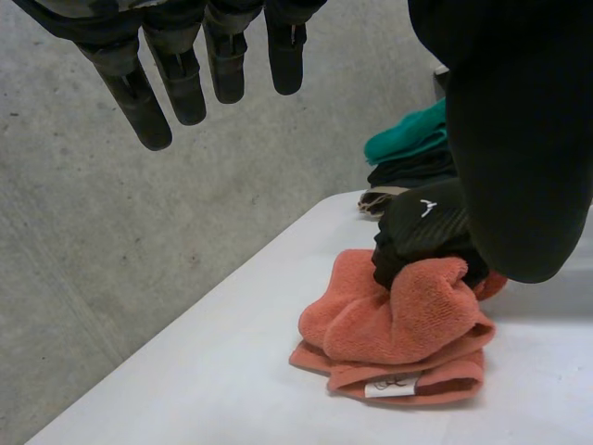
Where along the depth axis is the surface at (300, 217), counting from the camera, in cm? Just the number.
95.8
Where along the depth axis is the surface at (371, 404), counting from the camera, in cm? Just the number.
33.4
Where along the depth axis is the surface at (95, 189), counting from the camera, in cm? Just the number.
61.8
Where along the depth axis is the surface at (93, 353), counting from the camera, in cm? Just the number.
59.9
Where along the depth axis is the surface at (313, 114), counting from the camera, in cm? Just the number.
102.9
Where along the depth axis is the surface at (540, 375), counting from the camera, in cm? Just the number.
29.3
